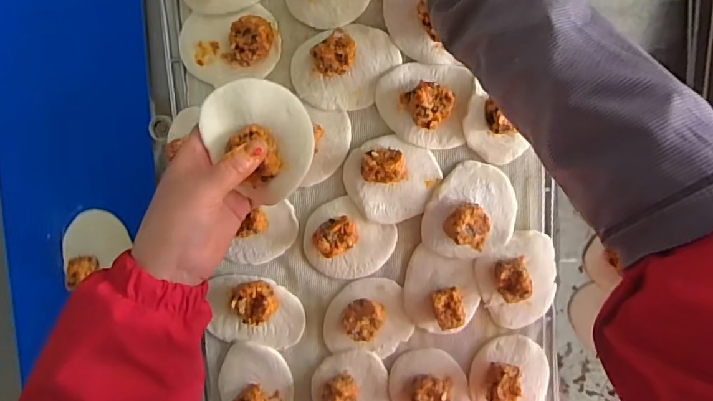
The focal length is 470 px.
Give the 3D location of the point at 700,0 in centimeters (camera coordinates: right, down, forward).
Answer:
(39.8, -23.1, 54.4)

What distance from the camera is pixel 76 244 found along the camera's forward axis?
581 mm

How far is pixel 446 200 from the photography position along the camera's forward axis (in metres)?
0.506

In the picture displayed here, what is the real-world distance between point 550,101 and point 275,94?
0.203 metres

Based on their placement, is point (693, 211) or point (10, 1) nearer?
point (693, 211)

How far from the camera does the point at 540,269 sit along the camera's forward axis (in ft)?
1.682

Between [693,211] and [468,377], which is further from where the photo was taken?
[468,377]

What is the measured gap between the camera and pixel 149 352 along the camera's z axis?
320mm

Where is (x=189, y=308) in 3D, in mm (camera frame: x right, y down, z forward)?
(-123, 80, 348)

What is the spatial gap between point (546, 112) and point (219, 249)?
0.263 m

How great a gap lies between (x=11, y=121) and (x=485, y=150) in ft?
1.870

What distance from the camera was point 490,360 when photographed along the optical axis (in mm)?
527

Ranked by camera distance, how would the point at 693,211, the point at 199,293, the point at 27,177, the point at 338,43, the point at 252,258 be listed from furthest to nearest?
the point at 27,177, the point at 252,258, the point at 338,43, the point at 199,293, the point at 693,211

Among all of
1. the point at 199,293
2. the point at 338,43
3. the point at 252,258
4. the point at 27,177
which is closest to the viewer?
the point at 199,293

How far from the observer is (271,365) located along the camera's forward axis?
0.541 m

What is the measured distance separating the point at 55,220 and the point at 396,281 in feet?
1.526

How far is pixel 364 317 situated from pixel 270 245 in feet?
0.425

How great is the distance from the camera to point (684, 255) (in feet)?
0.890

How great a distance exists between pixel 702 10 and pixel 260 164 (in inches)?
21.36

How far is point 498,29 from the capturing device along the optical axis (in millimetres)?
344

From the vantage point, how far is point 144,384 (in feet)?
1.083

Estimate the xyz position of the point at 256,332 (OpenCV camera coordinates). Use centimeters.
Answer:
(-11.3, 15.0, 53.4)

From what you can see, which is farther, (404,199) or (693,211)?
(404,199)
